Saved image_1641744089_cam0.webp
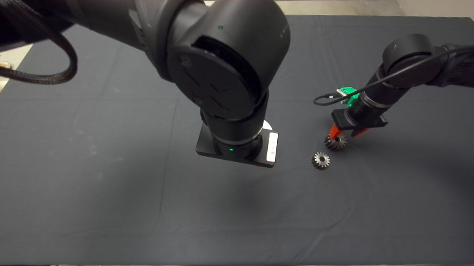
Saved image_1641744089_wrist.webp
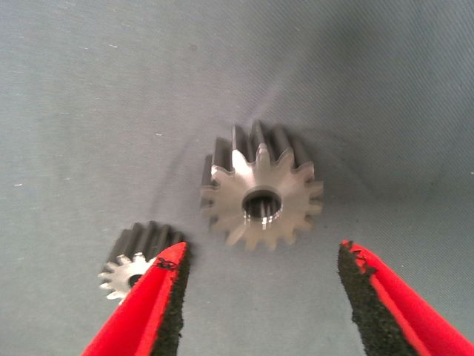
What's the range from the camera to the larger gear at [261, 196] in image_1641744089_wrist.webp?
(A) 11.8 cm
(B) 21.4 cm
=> (A)
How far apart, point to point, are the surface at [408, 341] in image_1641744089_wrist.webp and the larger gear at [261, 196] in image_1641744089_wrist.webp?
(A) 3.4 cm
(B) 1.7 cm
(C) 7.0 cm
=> (C)
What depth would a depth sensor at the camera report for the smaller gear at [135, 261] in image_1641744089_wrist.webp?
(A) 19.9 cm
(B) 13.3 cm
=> (B)
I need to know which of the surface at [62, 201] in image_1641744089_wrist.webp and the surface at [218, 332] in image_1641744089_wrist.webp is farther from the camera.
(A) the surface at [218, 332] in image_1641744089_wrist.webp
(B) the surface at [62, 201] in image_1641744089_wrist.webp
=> (A)
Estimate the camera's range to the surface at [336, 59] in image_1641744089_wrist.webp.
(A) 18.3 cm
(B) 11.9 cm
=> (B)
